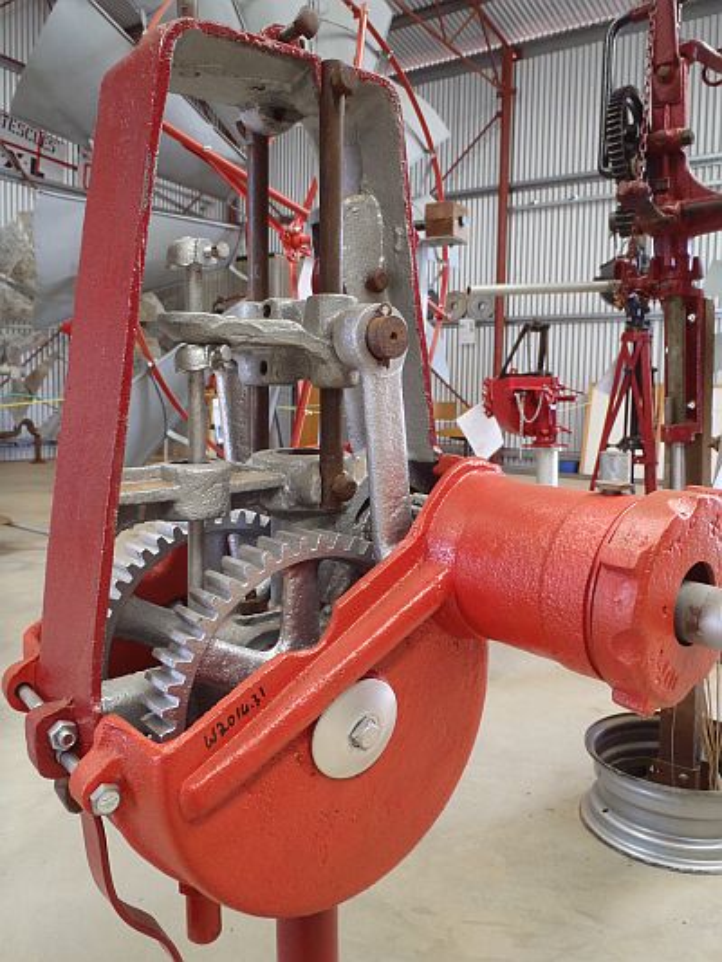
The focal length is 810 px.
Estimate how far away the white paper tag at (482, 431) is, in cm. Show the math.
Opposite edges: (468, 409), (495, 455)
True span ≈ 15.8 cm
Span in pixels = √((495 − 468)² + (455 − 409)²) = 53 px
Distance from the camera = focal length × true span / span in pixels = 810 × 15.8 / 53 = 241.5 cm
